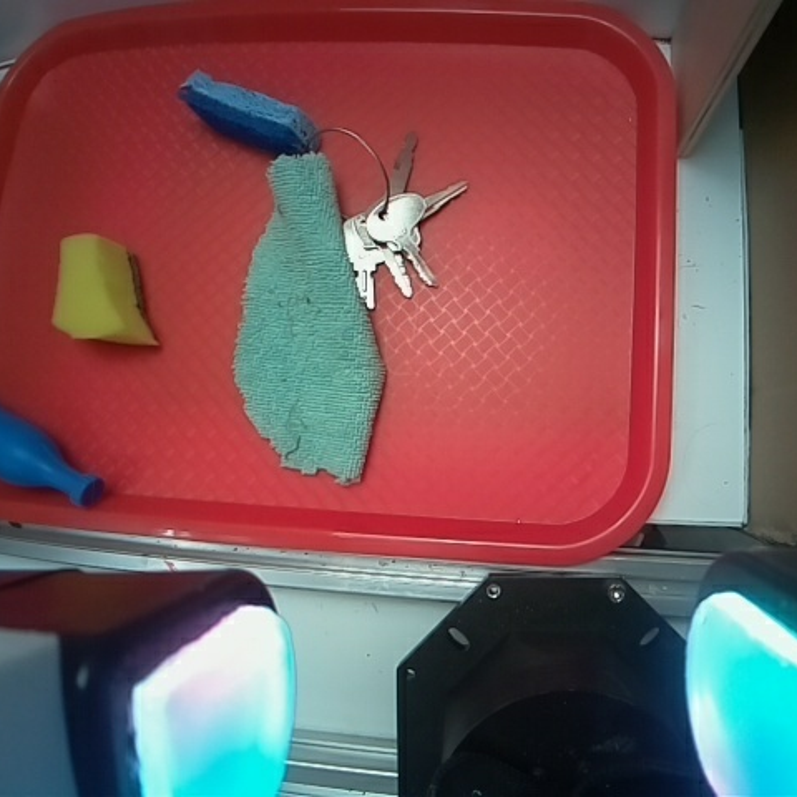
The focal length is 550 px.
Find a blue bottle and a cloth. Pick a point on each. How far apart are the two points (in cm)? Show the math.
Blue bottle: at (27, 449), depth: about 27.4 cm
Cloth: at (309, 341), depth: about 29.0 cm
Offset across the image: about 16.0 cm
Depth offset = 29.0 - 27.4 = 1.6 cm
Straight-line distance = sqrt(offset across the image^2 + depth offset^2) = sqrt(16.0^2 + 1.6^2) = 16.1 cm
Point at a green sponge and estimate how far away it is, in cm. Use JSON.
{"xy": [102, 291], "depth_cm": 27.2}
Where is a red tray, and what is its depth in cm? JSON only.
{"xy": [641, 332], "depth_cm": 29.3}
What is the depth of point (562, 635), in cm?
25.5
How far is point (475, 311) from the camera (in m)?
0.299
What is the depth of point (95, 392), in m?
0.299
